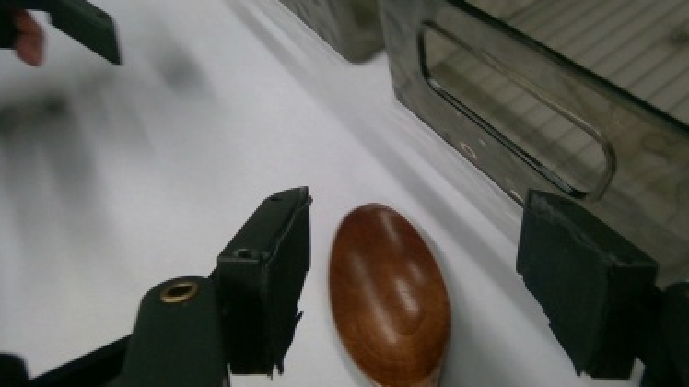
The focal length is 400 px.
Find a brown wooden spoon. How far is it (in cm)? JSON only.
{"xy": [391, 301], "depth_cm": 13.7}
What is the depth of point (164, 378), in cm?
4.8
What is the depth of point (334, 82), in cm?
22.8
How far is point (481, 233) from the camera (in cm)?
16.2
